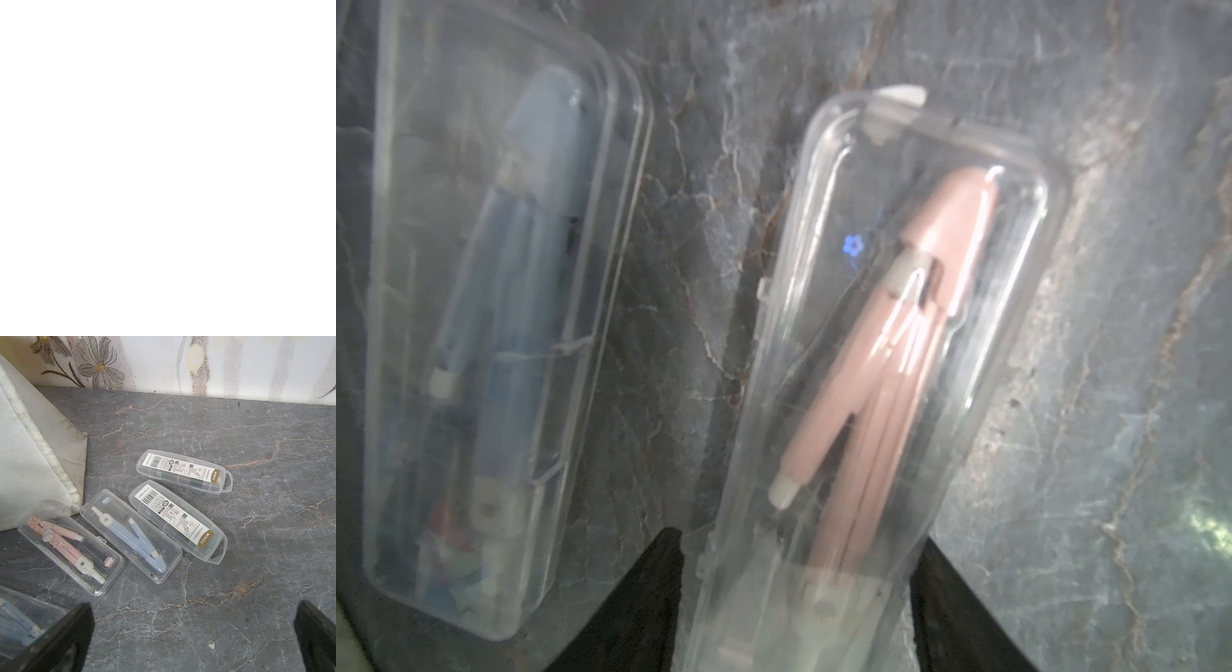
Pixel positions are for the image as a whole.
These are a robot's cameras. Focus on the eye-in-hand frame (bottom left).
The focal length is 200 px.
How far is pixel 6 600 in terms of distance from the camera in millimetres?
244

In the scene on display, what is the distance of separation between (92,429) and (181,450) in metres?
0.171

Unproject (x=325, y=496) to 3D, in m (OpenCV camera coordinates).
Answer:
(0.224, -0.010, 0.265)

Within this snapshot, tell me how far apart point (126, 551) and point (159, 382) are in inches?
14.30

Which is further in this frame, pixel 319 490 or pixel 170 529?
pixel 319 490

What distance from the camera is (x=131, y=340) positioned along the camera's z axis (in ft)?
1.316

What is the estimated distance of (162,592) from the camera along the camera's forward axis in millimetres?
228

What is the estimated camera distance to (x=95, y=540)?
255 mm

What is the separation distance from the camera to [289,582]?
215 mm

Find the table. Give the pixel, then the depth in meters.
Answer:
(304, 544), 0.235 meters

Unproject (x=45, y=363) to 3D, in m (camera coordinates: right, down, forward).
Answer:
(-0.266, -0.288, 0.477)

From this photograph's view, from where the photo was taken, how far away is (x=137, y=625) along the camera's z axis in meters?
0.215

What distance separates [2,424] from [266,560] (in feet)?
1.012

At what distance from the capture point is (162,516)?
25.8cm

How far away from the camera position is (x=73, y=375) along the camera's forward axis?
0.483 meters

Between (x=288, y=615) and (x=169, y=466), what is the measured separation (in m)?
0.223

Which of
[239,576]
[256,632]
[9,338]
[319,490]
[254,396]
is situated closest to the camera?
[256,632]

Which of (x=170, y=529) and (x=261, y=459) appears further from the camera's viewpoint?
(x=261, y=459)
